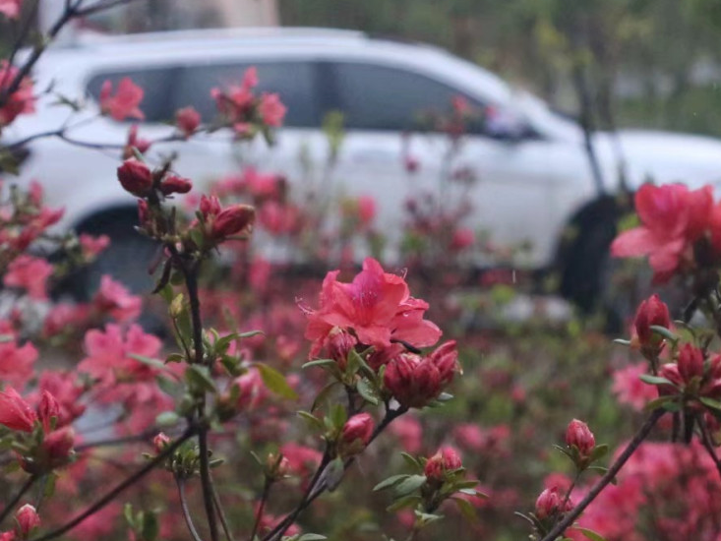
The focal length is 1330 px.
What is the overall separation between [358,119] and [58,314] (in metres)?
5.10

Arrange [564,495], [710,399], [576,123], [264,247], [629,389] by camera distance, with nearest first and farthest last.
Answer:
[710,399]
[564,495]
[629,389]
[264,247]
[576,123]

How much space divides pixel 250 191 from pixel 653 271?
2627 millimetres

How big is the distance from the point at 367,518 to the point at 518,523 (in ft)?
5.69

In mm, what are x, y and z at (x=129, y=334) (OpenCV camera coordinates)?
(-305, 85, 1794)

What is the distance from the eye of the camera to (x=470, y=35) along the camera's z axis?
20.0 meters

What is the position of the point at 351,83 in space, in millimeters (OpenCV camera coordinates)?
(-43, -1052, 7455)

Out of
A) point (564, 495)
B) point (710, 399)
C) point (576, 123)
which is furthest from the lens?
point (576, 123)

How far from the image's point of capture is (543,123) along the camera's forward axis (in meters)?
7.44

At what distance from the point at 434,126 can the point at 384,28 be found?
15.0 metres

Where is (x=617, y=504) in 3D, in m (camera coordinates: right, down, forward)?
(0.42, 0.38, 2.17)

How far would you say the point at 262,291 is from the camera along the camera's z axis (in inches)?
161

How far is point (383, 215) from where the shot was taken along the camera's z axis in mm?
7052

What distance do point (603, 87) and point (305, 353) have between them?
2196mm

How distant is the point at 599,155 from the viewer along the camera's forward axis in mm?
7311

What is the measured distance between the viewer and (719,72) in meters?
14.8

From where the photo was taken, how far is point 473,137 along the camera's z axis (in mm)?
7146

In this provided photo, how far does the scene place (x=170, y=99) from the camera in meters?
7.35

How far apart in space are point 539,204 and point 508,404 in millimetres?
3616

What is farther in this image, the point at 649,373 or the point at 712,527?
the point at 712,527

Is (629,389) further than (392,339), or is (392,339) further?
(629,389)

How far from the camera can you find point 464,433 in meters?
3.41
